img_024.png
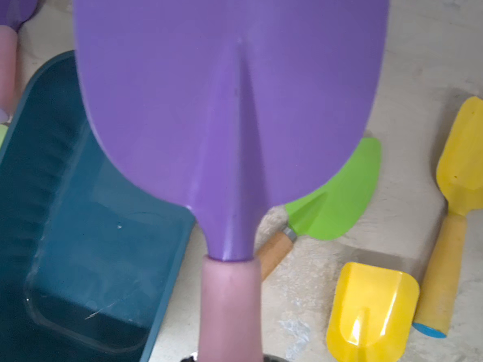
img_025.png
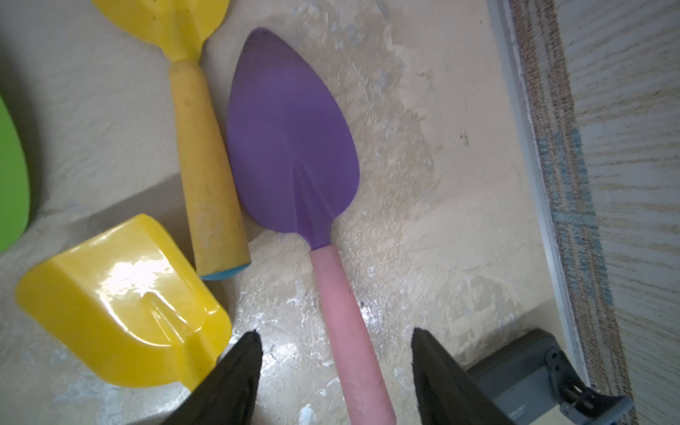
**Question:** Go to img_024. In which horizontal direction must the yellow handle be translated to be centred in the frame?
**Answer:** left

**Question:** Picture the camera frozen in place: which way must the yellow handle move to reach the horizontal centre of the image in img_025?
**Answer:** right

